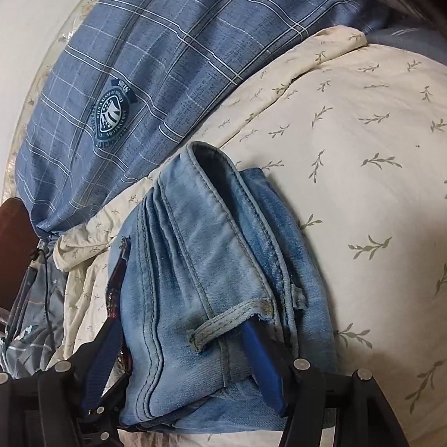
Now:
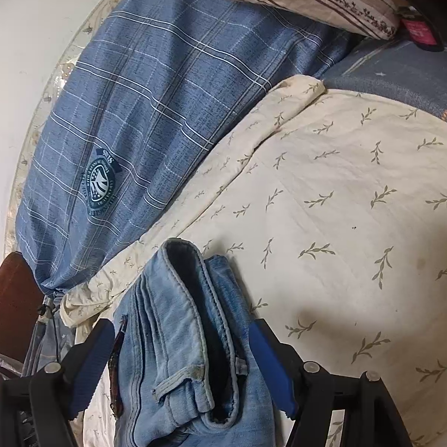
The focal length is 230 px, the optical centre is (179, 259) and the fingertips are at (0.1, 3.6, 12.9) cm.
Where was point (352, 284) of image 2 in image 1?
[424, 200]
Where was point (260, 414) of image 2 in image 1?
[325, 363]
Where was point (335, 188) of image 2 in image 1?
[390, 112]
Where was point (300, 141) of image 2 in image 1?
[345, 74]
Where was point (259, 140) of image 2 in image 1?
[298, 73]
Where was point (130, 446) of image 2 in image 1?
[140, 412]
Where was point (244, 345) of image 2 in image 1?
[300, 269]
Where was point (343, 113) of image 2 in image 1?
[388, 59]
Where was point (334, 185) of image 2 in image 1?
[388, 109]
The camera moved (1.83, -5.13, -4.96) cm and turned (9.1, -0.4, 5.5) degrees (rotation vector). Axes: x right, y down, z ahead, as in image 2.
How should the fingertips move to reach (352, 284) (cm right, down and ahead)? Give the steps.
In image 1: (424, 200)
Lens distortion: too large to triangulate
Depth by eye ≈ 12.0 cm
Right of the camera ≈ 11.4 cm
Down from the camera ≈ 1.7 cm
From the fingertips = (right, down, depth) − fingertips = (11.4, 1.7, 12.0) − (0.1, 3.6, 12.9) = (11.3, -1.9, -0.9) cm
If I closed now, would that point be between the fingertips? no
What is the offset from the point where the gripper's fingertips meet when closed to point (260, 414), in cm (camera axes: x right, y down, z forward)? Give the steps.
In image 1: (325, 363)
Lens distortion: too large to triangulate
Depth by eye ≈ 12.6 cm
Right of the camera ≈ 5.7 cm
Down from the camera ≈ 10.8 cm
From the fingertips = (right, down, depth) − fingertips = (5.7, 10.8, 12.6) − (0.1, 3.6, 12.9) = (5.6, 7.2, -0.3) cm
If I closed now, would that point be between the fingertips? no
